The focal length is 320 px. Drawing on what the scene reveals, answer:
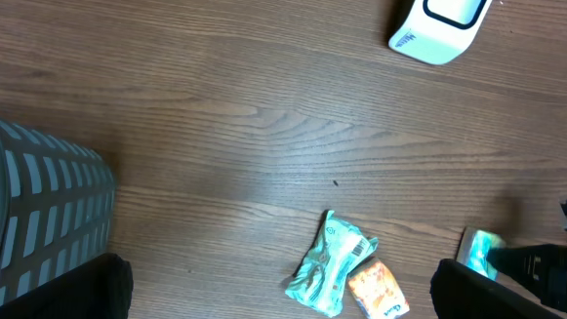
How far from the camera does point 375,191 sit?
43.3 cm

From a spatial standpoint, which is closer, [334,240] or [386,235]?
[334,240]

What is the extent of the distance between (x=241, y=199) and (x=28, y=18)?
1.105ft

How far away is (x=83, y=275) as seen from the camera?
0.251 ft

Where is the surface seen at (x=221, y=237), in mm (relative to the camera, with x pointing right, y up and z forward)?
(-80, -100, 403)

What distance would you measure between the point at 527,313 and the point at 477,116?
466 millimetres

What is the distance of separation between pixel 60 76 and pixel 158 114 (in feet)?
0.404

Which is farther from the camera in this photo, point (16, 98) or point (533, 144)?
point (533, 144)

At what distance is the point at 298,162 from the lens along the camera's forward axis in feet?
1.371

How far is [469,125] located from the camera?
45.6cm

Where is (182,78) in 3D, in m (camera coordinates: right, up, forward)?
(-0.127, 0.102, 0.398)

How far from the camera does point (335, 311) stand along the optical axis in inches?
15.19

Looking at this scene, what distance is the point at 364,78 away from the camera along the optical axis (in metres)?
0.433

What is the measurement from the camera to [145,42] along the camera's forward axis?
393 mm

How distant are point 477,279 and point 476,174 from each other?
442mm

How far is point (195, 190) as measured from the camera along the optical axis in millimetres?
399

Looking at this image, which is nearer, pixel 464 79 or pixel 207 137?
pixel 207 137

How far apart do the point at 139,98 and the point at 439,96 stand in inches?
15.93

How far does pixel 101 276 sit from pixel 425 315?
475 millimetres

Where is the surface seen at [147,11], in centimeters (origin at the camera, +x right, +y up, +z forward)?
(-17.0, 18.6, 39.3)

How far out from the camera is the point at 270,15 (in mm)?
416
